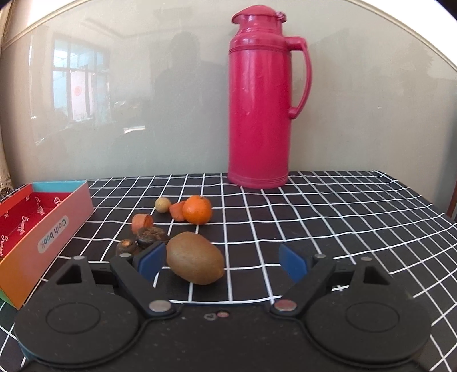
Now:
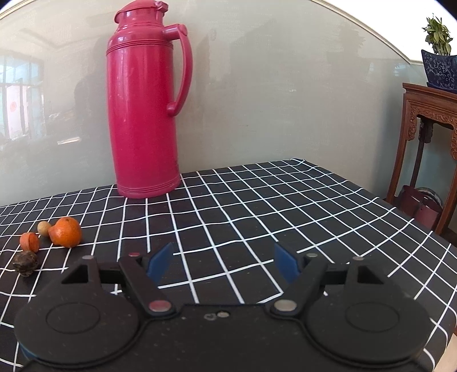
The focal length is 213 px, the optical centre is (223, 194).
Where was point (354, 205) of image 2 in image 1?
[428, 216]
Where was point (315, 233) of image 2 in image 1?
[404, 234]
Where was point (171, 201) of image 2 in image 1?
[286, 194]
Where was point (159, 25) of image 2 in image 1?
[279, 33]
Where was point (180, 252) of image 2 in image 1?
[309, 236]
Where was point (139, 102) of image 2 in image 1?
[265, 101]
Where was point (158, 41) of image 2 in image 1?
[282, 49]
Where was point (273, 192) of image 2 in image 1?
[367, 197]
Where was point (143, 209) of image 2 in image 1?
[262, 198]
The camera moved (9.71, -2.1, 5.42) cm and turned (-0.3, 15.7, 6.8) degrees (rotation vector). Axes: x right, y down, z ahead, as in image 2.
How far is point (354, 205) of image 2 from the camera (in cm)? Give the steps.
In image 1: (428, 216)
Lens distortion: too large to triangulate
Estimated depth ≈ 33.4 cm
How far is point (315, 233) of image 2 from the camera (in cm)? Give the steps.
In image 1: (404, 234)
Lens distortion: too large to triangulate
Estimated depth ≈ 26.7 cm
